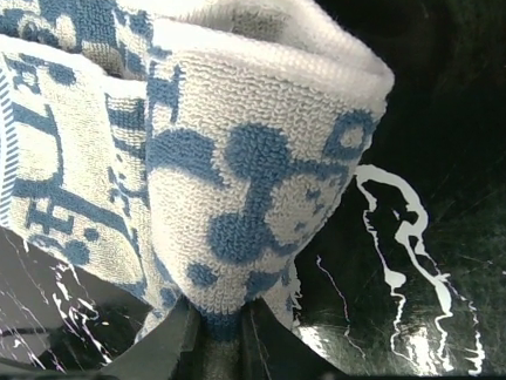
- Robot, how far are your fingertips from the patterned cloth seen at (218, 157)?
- around 6 centimetres
